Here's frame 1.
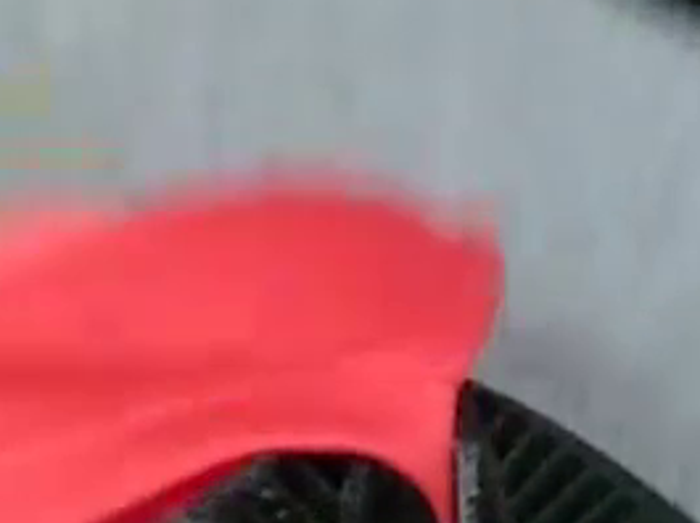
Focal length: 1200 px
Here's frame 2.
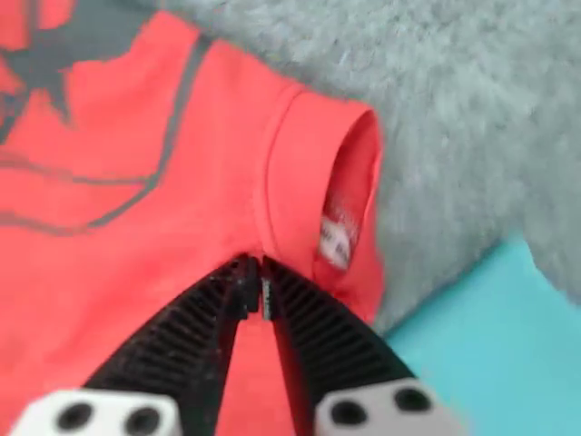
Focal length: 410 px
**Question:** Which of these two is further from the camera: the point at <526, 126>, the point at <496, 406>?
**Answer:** the point at <496, 406>

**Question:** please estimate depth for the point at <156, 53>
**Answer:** 12.3 cm

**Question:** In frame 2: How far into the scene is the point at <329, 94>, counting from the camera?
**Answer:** 13.6 cm

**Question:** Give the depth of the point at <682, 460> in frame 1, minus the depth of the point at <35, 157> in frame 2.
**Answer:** 20.5 cm

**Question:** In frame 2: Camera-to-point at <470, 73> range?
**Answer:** 13.4 cm

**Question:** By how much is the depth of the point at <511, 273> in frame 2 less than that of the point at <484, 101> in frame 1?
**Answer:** 22.0 cm

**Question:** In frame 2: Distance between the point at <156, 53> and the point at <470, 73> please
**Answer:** 9.9 cm

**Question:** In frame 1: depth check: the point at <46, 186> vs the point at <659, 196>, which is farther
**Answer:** the point at <659, 196>

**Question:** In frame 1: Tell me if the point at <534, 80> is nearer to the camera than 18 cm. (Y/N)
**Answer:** N

